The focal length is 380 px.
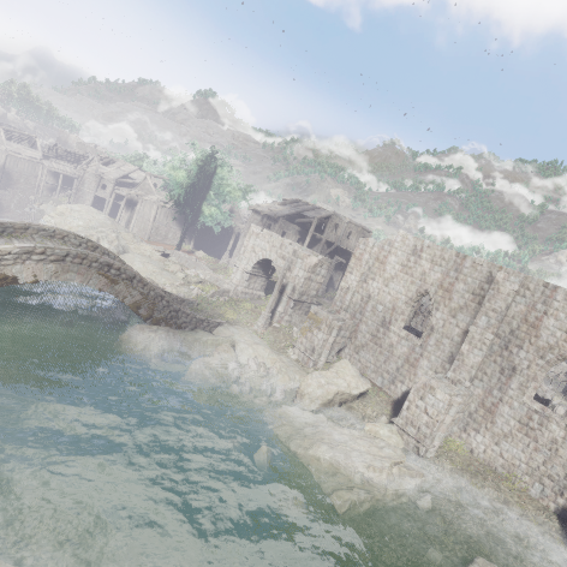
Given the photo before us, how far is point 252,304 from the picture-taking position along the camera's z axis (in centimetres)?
3261

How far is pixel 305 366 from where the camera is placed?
81.7 feet

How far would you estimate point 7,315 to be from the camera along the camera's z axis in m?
22.1

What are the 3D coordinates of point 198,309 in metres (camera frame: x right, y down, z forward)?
(-6.23, 2.06, 29.80)

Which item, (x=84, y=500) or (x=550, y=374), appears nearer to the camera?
(x=84, y=500)

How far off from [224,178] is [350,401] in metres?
34.4

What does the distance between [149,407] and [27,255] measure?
869 cm

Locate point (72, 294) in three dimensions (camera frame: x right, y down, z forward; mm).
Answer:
(-14321, 920, 28179)

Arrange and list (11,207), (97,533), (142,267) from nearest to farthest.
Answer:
(97,533), (142,267), (11,207)

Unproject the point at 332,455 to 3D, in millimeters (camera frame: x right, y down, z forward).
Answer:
(2186, 7633, 16351)

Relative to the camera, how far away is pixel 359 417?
20650mm

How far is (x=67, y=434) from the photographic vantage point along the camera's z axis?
576 inches

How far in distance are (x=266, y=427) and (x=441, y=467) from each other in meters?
8.89

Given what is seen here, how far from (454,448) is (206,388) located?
13.6m

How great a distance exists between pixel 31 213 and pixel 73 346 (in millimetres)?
41466

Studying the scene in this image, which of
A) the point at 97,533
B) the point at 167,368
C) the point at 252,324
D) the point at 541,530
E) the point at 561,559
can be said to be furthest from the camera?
the point at 252,324

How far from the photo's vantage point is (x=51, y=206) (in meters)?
59.2

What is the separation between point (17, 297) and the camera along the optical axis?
25.0m

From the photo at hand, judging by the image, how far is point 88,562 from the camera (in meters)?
10.1

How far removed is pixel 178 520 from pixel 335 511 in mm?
5813

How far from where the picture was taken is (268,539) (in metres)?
12.3

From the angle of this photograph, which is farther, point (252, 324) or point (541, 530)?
point (252, 324)

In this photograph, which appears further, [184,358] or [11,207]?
[11,207]
